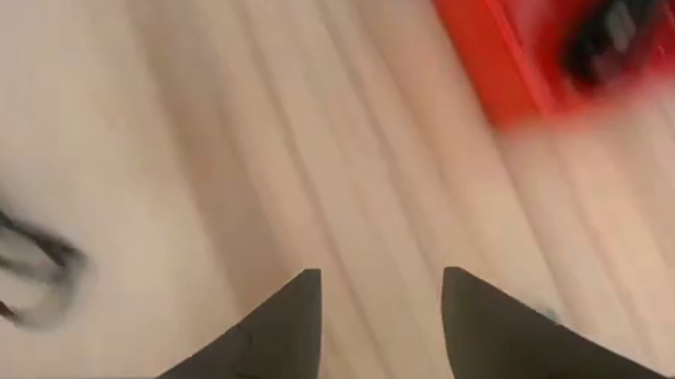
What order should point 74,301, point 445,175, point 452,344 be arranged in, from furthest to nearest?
1. point 445,175
2. point 74,301
3. point 452,344

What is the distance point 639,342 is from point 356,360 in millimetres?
144

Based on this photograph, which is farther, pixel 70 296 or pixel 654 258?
pixel 654 258

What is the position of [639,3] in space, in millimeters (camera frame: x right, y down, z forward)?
(150, -92, 224)

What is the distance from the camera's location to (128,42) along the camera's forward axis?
0.211 metres

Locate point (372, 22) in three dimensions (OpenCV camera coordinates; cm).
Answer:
(1.8, -8.3, 22.9)

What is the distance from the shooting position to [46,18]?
0.683 feet

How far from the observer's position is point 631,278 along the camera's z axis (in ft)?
0.731

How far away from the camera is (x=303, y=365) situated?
74 millimetres

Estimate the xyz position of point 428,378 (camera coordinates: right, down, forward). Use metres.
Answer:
(0.042, 0.086, 0.201)

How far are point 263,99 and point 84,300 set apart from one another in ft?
0.386

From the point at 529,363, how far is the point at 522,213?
0.556 ft

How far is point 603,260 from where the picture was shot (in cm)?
22.3

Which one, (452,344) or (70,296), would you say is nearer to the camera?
(452,344)

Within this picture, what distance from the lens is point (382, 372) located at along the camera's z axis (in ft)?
0.653

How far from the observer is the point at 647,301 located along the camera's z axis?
0.727 ft

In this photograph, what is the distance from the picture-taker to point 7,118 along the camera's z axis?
19.8 centimetres

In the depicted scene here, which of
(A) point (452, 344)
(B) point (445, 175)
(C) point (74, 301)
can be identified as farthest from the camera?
(B) point (445, 175)

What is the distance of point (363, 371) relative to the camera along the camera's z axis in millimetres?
198

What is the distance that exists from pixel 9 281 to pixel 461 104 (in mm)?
219

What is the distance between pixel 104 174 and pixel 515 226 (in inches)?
7.60

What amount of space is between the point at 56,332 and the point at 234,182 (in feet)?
0.315

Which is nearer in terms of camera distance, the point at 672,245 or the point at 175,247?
the point at 175,247
